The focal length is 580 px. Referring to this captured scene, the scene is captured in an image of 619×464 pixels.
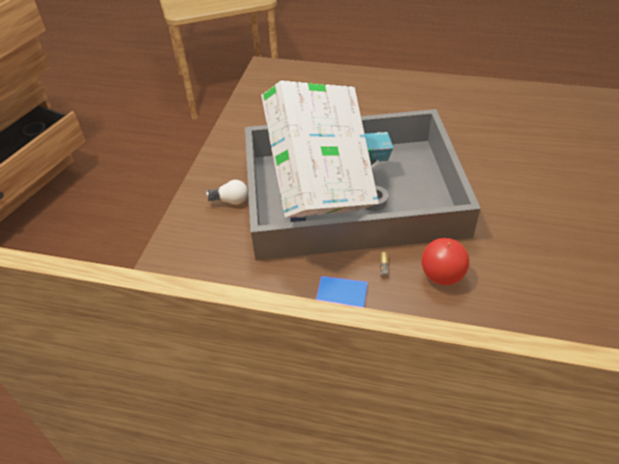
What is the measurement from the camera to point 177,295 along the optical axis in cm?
51.1

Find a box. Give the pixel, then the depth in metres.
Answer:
(318, 149), 0.965 metres

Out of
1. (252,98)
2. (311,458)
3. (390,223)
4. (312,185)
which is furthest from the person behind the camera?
(252,98)

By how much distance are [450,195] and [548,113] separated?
0.377 meters

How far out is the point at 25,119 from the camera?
2.232 meters

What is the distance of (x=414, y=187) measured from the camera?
3.822ft

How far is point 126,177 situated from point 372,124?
137.6 cm

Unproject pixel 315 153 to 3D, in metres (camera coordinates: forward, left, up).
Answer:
(0.959, -0.010, 0.129)

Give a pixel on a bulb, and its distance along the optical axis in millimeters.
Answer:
(229, 192), 1121 millimeters

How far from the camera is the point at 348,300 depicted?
973mm

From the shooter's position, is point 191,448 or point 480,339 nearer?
point 480,339

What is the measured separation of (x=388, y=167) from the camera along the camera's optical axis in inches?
47.57

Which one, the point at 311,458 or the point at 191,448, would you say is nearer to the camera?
the point at 311,458

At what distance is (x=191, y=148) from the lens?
2408 mm

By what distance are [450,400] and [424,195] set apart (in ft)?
2.169

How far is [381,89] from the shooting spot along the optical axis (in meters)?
1.413

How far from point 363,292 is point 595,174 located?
0.566 meters

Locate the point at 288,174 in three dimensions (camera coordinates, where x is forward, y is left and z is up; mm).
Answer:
(951, 34, 94)

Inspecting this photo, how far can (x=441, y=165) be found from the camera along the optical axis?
3.877 ft
